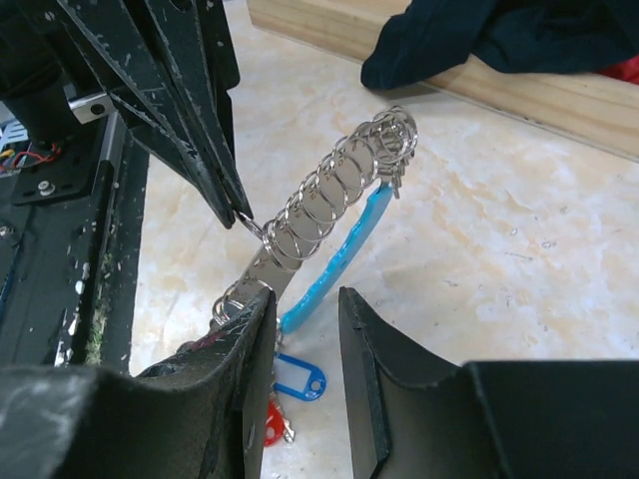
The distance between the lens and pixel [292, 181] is 347 mm.
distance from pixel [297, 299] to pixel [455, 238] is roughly 129 mm
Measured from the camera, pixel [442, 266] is 284 mm away.
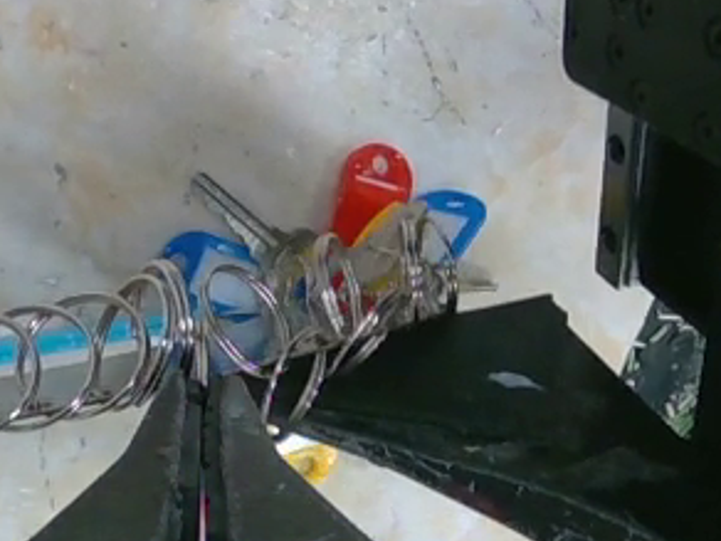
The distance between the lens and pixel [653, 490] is 167 mm.
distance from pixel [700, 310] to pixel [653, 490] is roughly 45 mm
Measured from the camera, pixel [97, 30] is 272 mm away.
